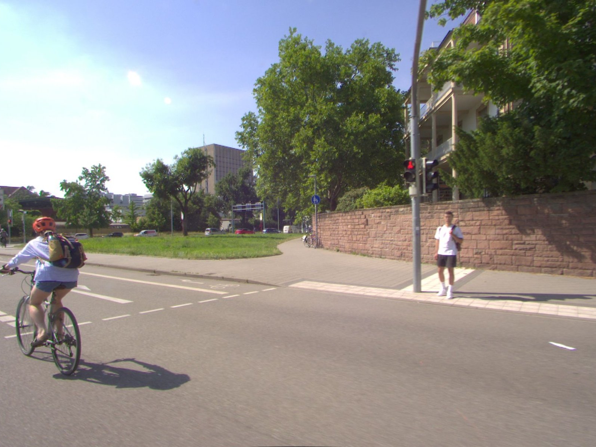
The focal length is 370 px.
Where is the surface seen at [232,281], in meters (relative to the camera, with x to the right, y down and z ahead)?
(-2.07, 1.78, 11.56)

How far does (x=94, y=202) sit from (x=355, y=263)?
251 feet

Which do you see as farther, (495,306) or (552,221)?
(552,221)

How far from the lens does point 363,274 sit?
1227 centimetres

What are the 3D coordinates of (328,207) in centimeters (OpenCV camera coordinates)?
(365, -186, 4435)

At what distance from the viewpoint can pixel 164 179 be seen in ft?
145

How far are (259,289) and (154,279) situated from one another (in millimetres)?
4471

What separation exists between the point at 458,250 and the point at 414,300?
4.81 ft

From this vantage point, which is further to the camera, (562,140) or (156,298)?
(562,140)

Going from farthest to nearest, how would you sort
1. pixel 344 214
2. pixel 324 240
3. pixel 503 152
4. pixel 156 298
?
pixel 324 240, pixel 344 214, pixel 503 152, pixel 156 298

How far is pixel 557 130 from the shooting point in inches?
375

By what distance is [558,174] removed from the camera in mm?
10078

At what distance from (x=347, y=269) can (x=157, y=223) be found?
71.8 m

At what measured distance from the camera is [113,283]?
36.9ft

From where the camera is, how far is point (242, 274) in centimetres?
1215

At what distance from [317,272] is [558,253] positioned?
286 inches

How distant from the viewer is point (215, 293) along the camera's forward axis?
9294 mm

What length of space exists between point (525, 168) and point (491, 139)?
1.78 metres

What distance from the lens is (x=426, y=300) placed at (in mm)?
8212

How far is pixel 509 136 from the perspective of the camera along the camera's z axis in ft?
33.2

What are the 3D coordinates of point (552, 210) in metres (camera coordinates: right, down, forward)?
(7.49, -0.37, 10.89)

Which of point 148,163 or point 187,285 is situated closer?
point 187,285

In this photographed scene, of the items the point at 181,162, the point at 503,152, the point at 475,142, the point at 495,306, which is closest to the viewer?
the point at 495,306
